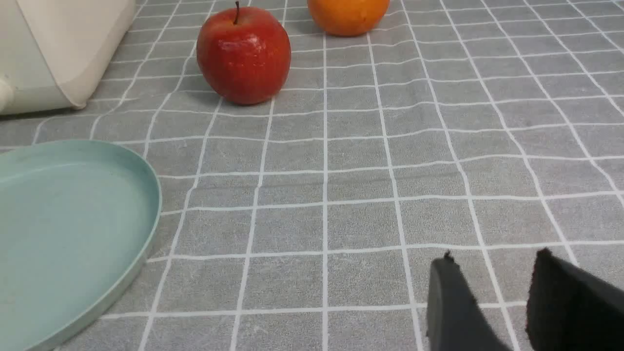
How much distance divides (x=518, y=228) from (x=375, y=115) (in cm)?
15.4

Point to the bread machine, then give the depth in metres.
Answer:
(58, 49), 0.357 metres

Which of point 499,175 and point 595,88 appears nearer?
point 499,175

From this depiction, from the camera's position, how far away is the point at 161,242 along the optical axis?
0.288m

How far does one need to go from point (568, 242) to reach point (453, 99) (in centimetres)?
16.6

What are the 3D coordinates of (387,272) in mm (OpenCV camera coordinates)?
(39, 52, 260)

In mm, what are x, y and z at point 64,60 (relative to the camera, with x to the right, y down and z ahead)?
(-211, -101, 364)

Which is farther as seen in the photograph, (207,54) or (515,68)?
(515,68)

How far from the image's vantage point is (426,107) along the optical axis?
0.381 m

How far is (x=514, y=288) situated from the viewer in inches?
9.69

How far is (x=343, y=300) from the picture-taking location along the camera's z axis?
249 mm

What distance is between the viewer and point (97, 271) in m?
0.269

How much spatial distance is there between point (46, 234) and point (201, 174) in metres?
0.108

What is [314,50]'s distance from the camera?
0.476 meters

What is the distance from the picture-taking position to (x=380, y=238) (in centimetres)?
27.8

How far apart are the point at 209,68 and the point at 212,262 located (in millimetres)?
179

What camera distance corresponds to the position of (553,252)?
26.3 cm

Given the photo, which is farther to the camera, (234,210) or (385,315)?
(234,210)
